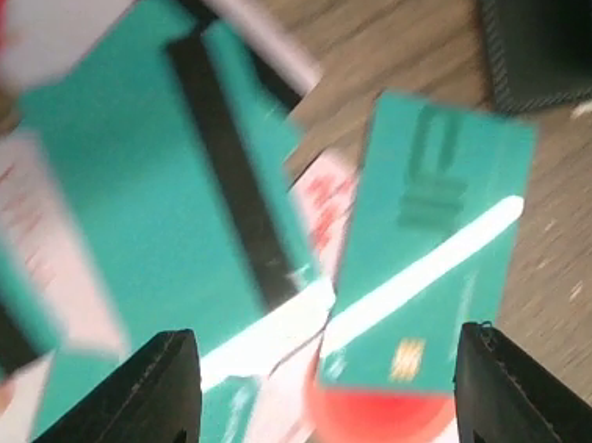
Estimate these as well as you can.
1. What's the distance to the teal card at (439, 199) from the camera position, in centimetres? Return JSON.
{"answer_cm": 18.0}
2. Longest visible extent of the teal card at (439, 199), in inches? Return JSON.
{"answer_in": 3.4}
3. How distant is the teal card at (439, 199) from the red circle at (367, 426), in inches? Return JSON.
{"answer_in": 2.8}
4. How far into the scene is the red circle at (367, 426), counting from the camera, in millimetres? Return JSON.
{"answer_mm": 182}
